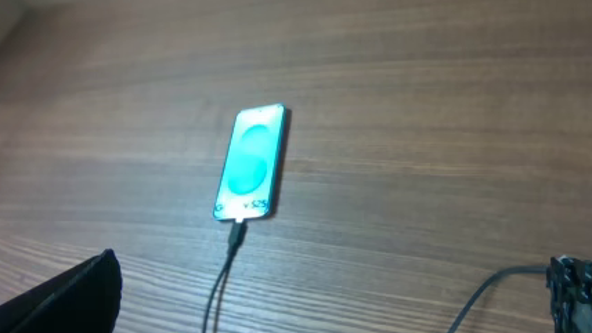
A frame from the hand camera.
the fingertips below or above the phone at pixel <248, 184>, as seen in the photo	Below
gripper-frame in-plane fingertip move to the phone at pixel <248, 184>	Left 10.0 centimeters; down 20.4 centimeters
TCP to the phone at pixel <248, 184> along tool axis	34.6 centimeters
